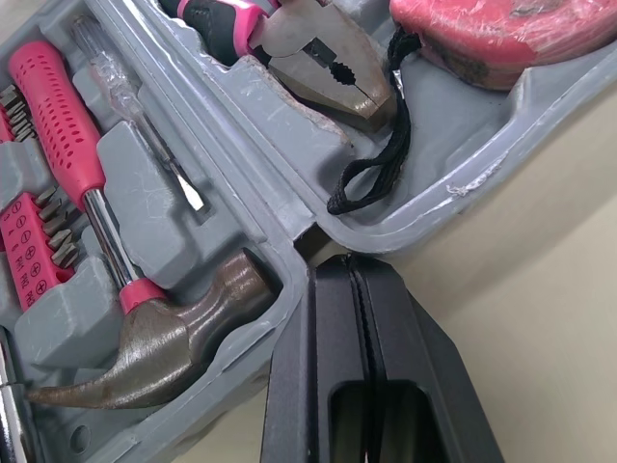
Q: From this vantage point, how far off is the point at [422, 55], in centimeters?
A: 10.9
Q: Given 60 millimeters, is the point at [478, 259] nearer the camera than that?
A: no
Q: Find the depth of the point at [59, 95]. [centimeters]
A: 16.1
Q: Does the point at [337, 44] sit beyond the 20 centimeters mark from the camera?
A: no
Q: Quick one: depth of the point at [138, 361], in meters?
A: 0.100
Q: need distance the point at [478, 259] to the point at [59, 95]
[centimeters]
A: 17.7
